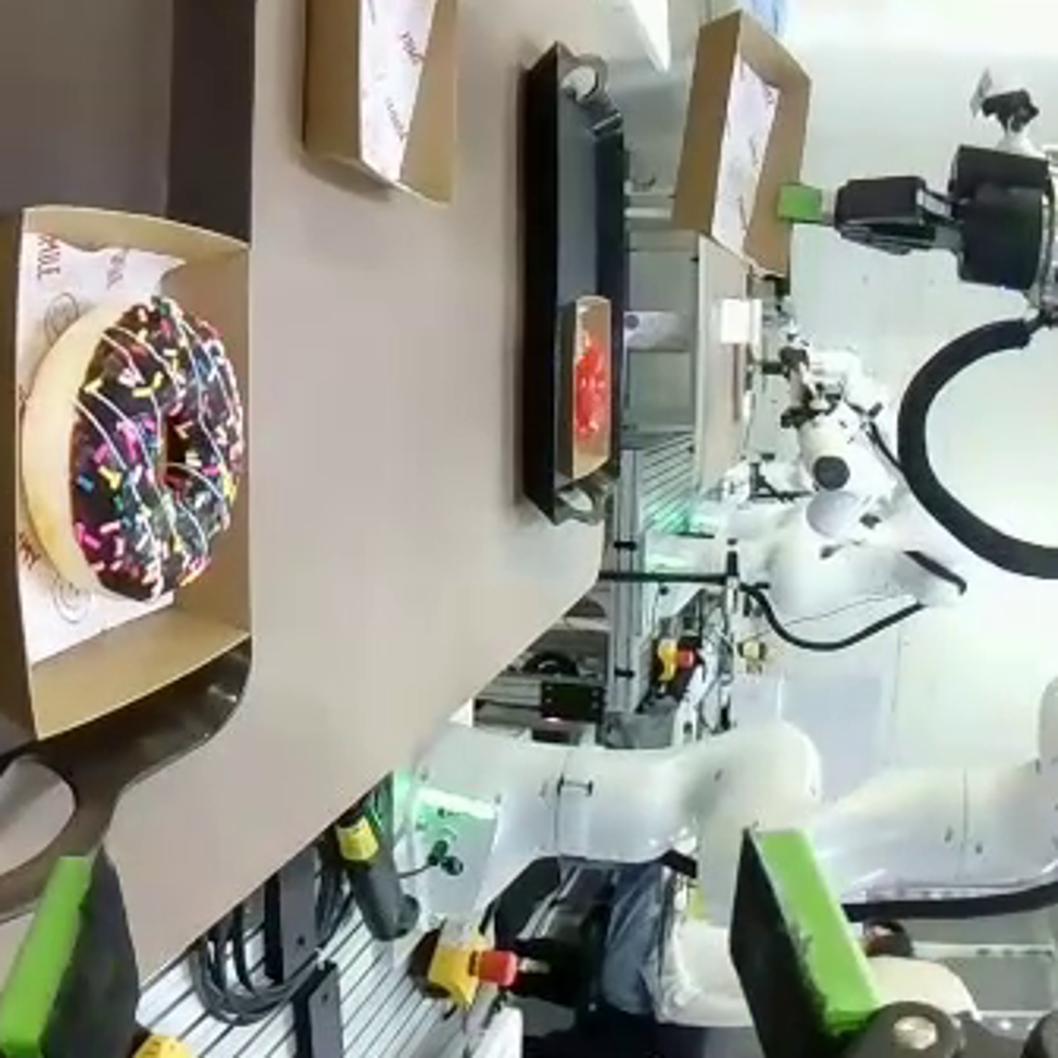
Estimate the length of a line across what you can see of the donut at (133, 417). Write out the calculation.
Real size ≈ 8.9 cm
Edge pixels: (133, 303), (133, 596)
Size in the image = 596 − 303 = 293 px
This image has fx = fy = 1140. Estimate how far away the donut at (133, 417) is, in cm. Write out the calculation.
Depth = focal length × real size ÷ size in the image = 1140 × 8.9 ÷ 293 = 34.6 cm
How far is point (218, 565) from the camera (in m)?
0.41
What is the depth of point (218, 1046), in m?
0.76
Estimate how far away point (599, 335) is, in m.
0.94
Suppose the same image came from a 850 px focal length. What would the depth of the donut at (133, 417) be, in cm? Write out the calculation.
Depth = focal length × real size ÷ size in the image = 850 × 8.9 ÷ 293 = 25.8 cm
